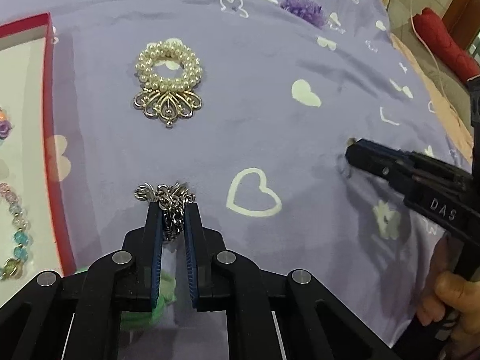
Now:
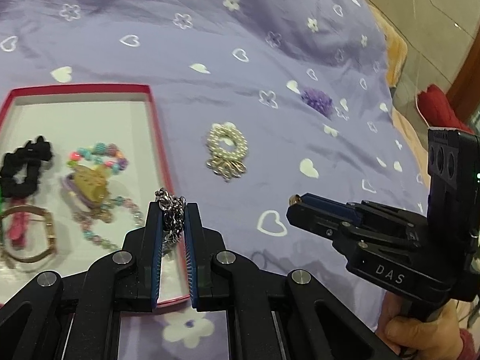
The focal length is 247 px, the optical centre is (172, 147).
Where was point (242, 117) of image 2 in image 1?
[194, 30]
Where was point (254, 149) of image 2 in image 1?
[215, 70]
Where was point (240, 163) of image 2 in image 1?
[191, 94]
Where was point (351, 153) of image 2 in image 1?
[358, 72]
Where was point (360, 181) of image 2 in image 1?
[377, 110]
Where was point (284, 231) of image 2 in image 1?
[277, 205]
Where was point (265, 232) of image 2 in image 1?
[242, 212]
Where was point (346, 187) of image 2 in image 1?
[362, 118]
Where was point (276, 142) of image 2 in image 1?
[250, 58]
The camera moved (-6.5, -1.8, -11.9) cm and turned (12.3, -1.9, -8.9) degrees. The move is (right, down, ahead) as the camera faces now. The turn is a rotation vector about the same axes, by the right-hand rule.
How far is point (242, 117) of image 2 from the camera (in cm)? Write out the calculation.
In image 1: (194, 30)
Lens distortion: too large to triangulate
Depth by eye ≈ 38.4 cm
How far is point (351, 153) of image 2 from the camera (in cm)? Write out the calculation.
In image 1: (358, 72)
Lens distortion: too large to triangulate
Depth by eye ≈ 39.1 cm
